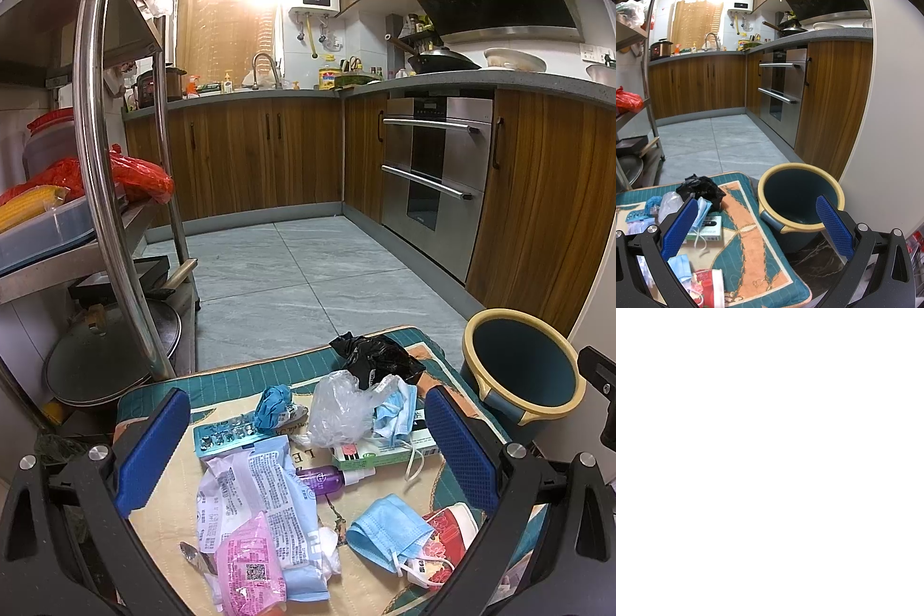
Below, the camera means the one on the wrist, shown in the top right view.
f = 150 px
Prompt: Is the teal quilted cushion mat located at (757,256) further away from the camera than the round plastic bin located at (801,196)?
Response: No.

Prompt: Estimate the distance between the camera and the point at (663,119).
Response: 133.6cm.

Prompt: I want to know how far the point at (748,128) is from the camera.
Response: 140.0cm.

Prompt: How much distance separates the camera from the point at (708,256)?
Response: 23.7cm.

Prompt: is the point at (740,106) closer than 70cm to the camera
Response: No.

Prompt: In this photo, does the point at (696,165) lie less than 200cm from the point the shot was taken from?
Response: Yes.

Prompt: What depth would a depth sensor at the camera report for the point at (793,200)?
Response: 56.6cm.

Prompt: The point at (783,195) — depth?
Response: 54.3cm.

